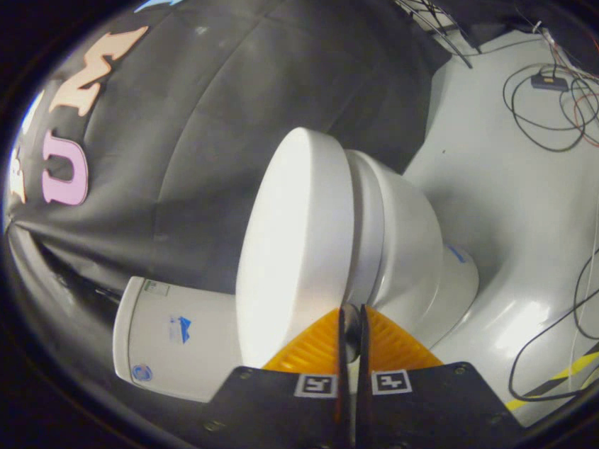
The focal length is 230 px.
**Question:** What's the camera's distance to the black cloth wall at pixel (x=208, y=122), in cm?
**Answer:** approx. 56.6 cm

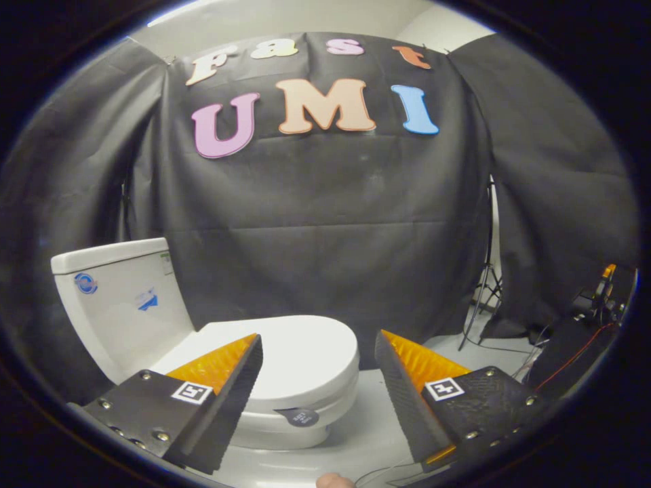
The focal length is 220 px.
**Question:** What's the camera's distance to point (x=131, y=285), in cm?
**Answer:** approx. 35.0 cm

